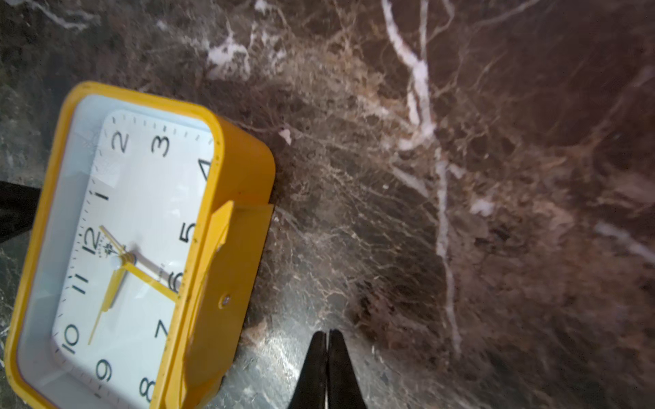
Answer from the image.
- farther from lens, the yellow clock at pixel [135, 255] or the point at [588, 322]: the yellow clock at pixel [135, 255]
- real distance the point at [582, 103] to the yellow clock at pixel [135, 255]: 209 mm
- the point at [582, 103] camera distance: 94 mm
- the point at [265, 98] depth estimate: 130 mm
- point-to-point distance the point at [566, 49]–the point at [362, 341]: 149 mm
- depth of the point at [362, 341]: 112 mm
- depth at the point at [566, 49]: 96 mm
